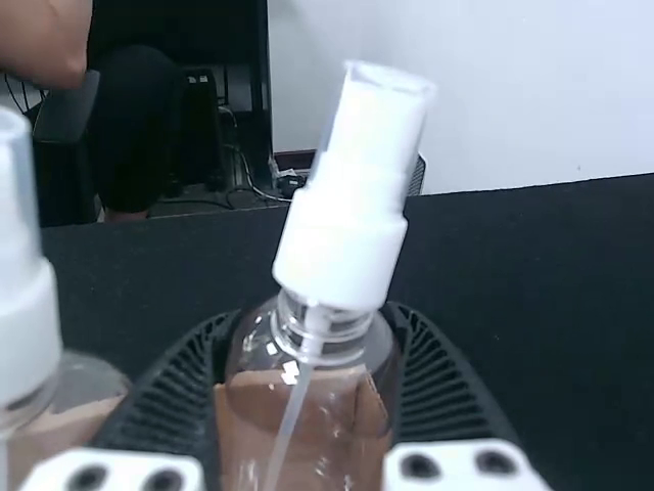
[request] What's the range from the camera to the capped bottle located at (342, 247)? Tell me briefly.
[reply] Maybe 9.8 cm.
[request] Please tell me the depth of the spot at (586, 435) as seen from the camera. Tell me briefly.
[reply] It's roughly 19.4 cm from the lens.
[request] depth check: the spot at (191, 23) vs the spot at (504, 301), which is farther
Tell me briefly.
[reply] The spot at (191, 23) is deeper.
[request] If I'm looking through this camera, how far away is the spot at (440, 458)? Tell me briefly.
[reply] I'd say 7.9 cm.
[request] The capped bottle located at (342, 247) is how far from the spot at (586, 435)? Tell me briefly.
[reply] Roughly 16.4 cm.
[request] Find the real distance, not the image one, between the spot at (191, 23) and the spot at (504, 301). Tell me briefly.
[reply] My estimate is 139.9 cm.
